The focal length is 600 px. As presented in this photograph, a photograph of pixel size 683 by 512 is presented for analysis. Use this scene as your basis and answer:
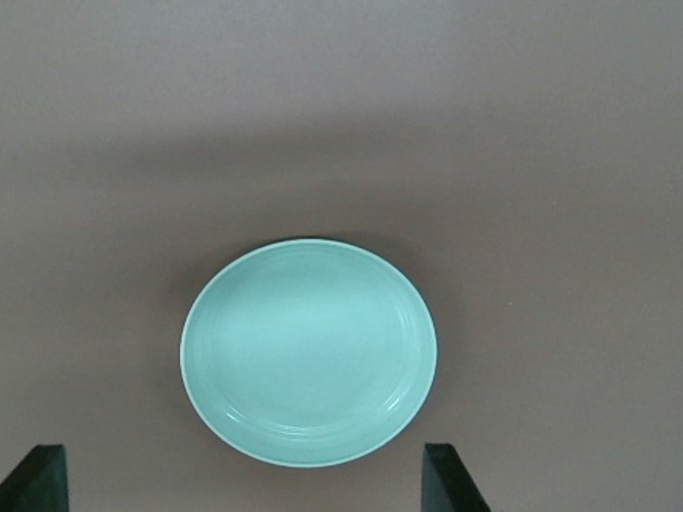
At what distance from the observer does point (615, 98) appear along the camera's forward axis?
45.1 cm

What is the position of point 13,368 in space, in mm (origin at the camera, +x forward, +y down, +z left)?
(472, 93, 269)

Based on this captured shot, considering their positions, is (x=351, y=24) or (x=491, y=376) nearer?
(x=351, y=24)

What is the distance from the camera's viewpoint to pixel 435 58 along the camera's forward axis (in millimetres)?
428

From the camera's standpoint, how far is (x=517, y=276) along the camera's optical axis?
1.610ft

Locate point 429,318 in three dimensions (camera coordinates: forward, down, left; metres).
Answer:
(0.468, 0.047, -0.066)

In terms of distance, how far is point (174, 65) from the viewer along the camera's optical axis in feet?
1.344

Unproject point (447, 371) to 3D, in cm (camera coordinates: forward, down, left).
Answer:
(51.2, 9.5, -8.7)

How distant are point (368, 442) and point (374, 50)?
30.8 centimetres

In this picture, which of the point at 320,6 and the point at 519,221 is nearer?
the point at 320,6

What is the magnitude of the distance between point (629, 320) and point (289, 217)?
0.952 feet

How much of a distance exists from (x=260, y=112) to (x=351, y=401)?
0.802 feet

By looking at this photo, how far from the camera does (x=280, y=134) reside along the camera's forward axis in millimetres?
434

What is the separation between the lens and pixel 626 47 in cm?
44.0

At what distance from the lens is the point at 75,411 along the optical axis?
0.490 metres

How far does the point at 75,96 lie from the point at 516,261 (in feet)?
1.163

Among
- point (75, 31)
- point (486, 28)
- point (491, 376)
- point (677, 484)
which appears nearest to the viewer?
point (75, 31)

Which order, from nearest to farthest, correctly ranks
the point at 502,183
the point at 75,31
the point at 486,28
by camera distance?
the point at 75,31, the point at 486,28, the point at 502,183

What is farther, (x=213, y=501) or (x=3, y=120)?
(x=213, y=501)

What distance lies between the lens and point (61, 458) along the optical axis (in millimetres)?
144

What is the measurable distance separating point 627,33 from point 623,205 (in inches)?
4.99

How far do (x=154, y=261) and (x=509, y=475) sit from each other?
36.1cm

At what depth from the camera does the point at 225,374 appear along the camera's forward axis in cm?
48.3
